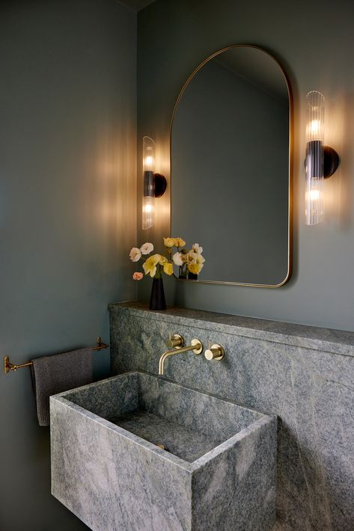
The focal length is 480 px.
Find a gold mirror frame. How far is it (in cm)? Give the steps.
Position in the image: (289, 167)
Endpoints: (235, 44), (260, 286)
Apparent size = sqrt((260 - 235)^2 + (286 - 44)^2) = 243 px
Real size: about 92.2 cm
Depth = focal length * real size / apparent size = 480 * 92.2 / 243 = 182.1 cm
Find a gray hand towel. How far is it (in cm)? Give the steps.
Position in the image: (59, 377)
Endpoints: (36, 402), (87, 348)
Apparent size = sqrt((87 - 36)^2 + (402 - 348)^2) = 74 px
Real size: about 31.8 cm
Depth = focal length * real size / apparent size = 480 * 31.8 / 74 = 206.3 cm
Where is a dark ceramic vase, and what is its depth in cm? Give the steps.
Position in the image: (157, 295)
Endpoints: (157, 278), (157, 309)
Apparent size = 309 - 278 = 31 px
Real size: about 13.6 cm
Depth = focal length * real size / apparent size = 480 * 13.6 / 31 = 210.6 cm
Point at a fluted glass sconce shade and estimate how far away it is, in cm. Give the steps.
Position in the image: (316, 158)
Endpoints: (315, 223), (316, 92)
Apparent size = sqrt((316 - 315)^2 + (223 - 92)^2) = 131 px
Real size: about 47.3 cm
Depth = focal length * real size / apparent size = 480 * 47.3 / 131 = 173.3 cm
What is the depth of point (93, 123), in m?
2.227
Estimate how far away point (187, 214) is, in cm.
216.7
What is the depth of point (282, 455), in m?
1.657
